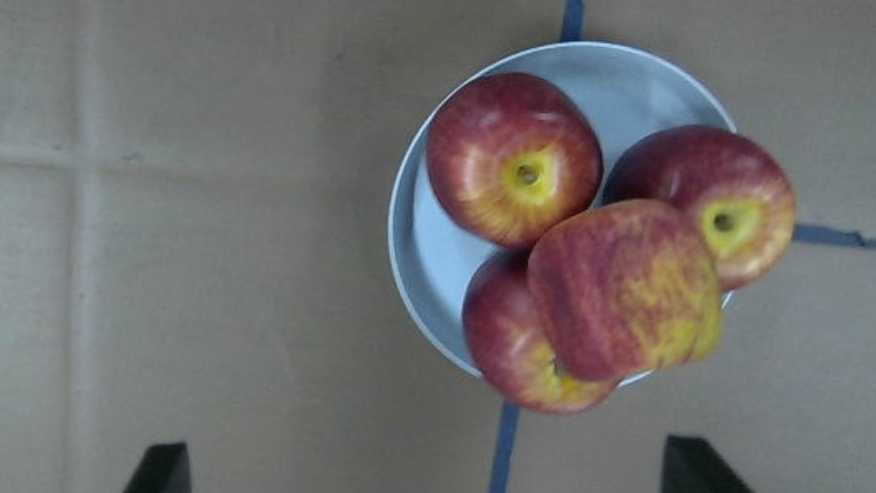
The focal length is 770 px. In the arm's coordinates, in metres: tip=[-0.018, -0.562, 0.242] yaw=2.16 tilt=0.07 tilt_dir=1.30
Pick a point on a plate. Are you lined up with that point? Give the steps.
Plate: pixel (633, 95)
Going straight down, the gripper lands at: (370, 222)
Error right in the image ~ 0.130 m
Error up in the image ~ 0.062 m
Image right, in the arm's axes = (cos(yaw), sin(yaw)) = (cos(2.16), sin(2.16)) = (-0.556, 0.831)
Image up, in the arm's axes = (-sin(yaw), cos(yaw)) = (-0.831, -0.556)
Move = error right * image right + error up * image up = 0.130 * (-0.556, 0.831) + 0.062 * (-0.831, -0.556) = (-0.124, 0.074) m
Goal = tip + move = (-0.018, -0.562) + (-0.124, 0.074) = (-0.142, -0.488) m
Distance to move = sqrt((-0.124)**2 + 0.074**2) = 0.144 m
Lined up (within 0.02 m)? 0.144 >= 0.02, so no
